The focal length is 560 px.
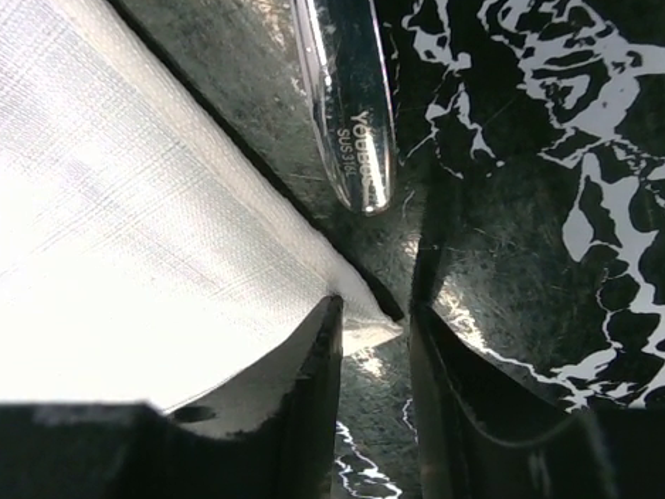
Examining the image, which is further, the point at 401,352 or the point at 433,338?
the point at 401,352

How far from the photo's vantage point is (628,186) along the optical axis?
4.30 inches

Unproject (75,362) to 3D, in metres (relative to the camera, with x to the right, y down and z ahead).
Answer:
(-0.088, 0.039, 0.198)

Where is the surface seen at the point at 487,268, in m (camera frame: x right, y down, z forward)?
(0.038, 0.005, 0.133)

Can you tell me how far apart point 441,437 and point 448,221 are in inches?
2.23

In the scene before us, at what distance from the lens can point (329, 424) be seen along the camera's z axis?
12.3 cm

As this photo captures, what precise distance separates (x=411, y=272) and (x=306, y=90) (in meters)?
0.056

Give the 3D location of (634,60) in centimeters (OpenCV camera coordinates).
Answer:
(5.2, -3.3, 9.1)

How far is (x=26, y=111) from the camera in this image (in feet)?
0.401

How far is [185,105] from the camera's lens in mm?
113

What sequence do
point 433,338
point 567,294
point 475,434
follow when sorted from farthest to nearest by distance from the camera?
point 567,294, point 433,338, point 475,434

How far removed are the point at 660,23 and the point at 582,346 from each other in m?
0.091

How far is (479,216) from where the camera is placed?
0.399ft

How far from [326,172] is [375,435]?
0.121 meters

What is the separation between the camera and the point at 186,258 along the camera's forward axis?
0.149 meters

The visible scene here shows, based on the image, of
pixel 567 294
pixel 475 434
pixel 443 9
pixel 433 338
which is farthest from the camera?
pixel 567 294

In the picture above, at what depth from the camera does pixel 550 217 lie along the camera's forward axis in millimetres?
119

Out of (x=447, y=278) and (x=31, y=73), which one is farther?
(x=447, y=278)

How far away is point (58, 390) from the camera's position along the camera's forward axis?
0.216m

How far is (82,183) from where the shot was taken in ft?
0.442

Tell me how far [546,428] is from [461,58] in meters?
0.064

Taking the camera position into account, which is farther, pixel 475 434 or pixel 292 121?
pixel 292 121

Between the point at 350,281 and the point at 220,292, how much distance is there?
0.038m
